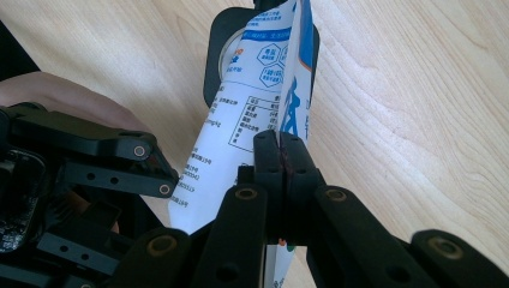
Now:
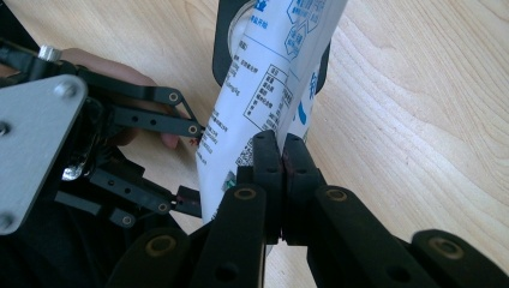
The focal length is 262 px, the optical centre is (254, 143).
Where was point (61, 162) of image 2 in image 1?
moved
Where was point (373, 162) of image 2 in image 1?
[355, 173]
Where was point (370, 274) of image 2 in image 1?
on the gripper
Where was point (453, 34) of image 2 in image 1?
[432, 54]
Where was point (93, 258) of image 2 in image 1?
hidden
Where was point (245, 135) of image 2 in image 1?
[233, 163]
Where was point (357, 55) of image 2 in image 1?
[342, 72]
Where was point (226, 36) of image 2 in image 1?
[217, 60]
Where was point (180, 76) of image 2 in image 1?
[172, 87]
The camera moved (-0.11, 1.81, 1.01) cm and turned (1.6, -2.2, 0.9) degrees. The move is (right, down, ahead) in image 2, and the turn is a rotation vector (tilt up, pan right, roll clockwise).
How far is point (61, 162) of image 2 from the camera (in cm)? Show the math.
Match in image 1: it moved, so can't triangulate
Depth ≈ 13.4 cm
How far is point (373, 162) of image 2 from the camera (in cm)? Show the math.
Match in image 1: (355, 173)
Lens distortion: small
Without the rotation = (355, 173) rotated by (-1.6, 2.2, -0.9) degrees = (368, 179)
Disparity in y = 179 - 162 = 17 px
Pixels from centre = 179 - 143 = 36 px
Depth = (focal length × move down - pixels from centre × move ahead) / disparity = (262 × 1.81 - 36 × 1.01) / 17 = (474.22 - 36.36) / 17 = 437.86 / 17 = 25.8 cm
